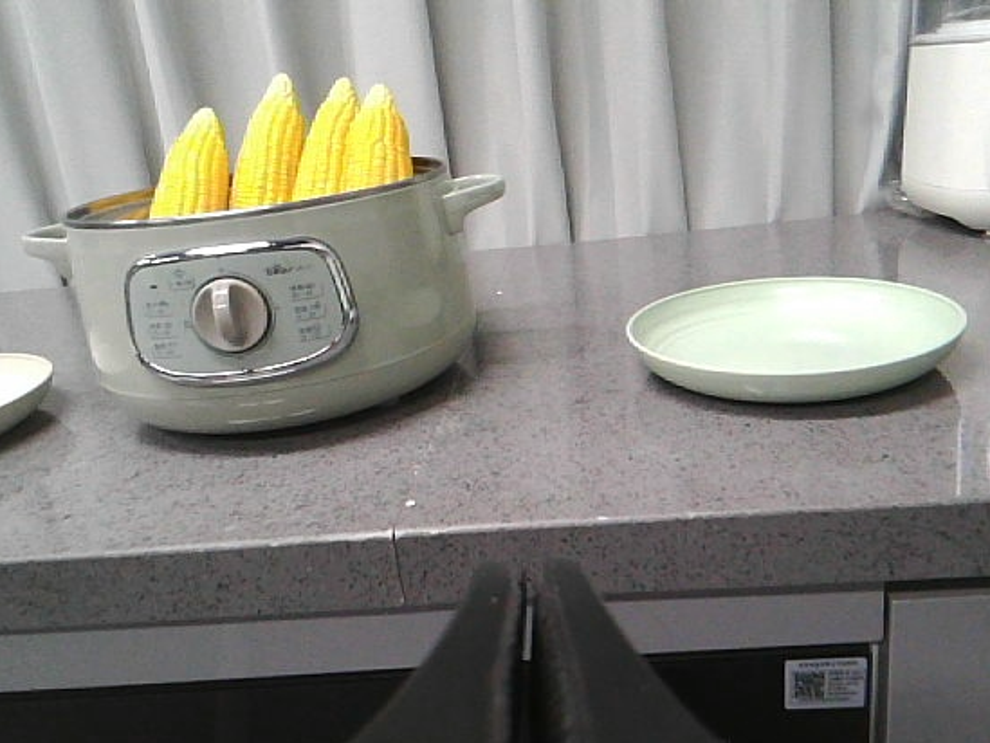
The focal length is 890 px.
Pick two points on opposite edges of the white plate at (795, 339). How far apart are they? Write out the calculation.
True size ≈ 19.4 cm
Edges: (630, 339), (958, 339)
Size in the image = 958 - 630 = 328 px
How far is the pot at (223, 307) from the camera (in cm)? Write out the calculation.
True size ≈ 22.8 cm
Edges: (83, 324), (466, 278)
Size in the image = √((466 - 83)² + (324 - 278)²) = 386 px
Depth = focal length · true size / size in the image = 890 · 22.8 / 386 = 52.6 cm
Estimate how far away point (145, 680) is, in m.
0.47
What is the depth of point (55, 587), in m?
0.43
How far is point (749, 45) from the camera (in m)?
0.96
